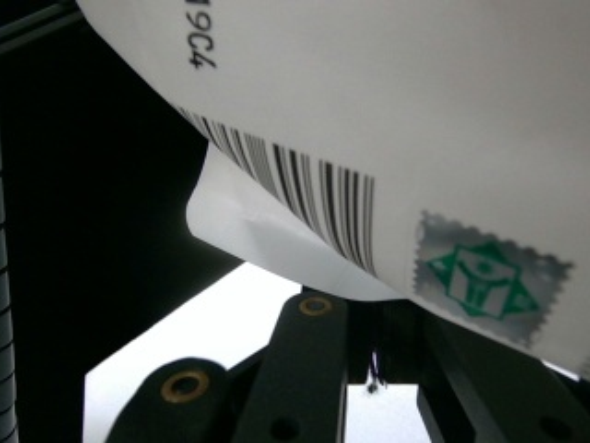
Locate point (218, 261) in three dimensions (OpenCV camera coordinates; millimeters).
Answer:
(-67, 35, 364)

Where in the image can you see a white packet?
[495, 139]

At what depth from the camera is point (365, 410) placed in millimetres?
191

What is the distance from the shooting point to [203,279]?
363mm

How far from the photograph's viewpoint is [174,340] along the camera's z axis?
1.062ft

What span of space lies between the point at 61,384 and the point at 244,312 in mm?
157

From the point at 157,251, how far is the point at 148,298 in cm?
4.0

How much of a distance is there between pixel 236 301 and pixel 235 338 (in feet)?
0.14

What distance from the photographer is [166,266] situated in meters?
0.35

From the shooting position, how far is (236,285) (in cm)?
35.0

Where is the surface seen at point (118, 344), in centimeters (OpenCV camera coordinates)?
(-14.5, 10.2, 34.3)

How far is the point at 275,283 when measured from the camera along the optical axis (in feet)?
1.06

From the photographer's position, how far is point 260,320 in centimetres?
29.3

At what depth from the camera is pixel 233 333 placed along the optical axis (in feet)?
0.97
